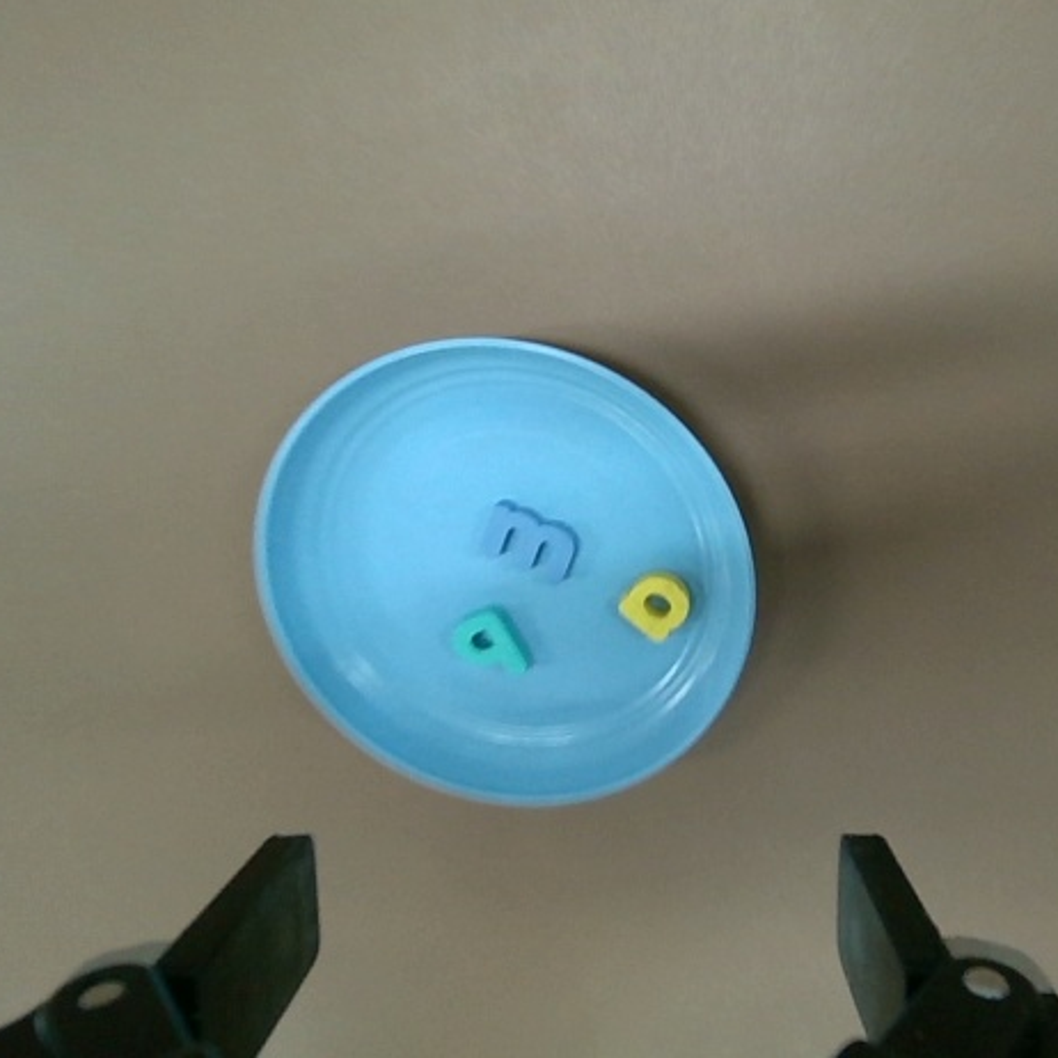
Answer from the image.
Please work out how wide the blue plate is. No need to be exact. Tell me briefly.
Edge to edge, the blue plate spans 20 centimetres.

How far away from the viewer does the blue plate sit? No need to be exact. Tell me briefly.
The blue plate has a depth from the camera of 36 centimetres.

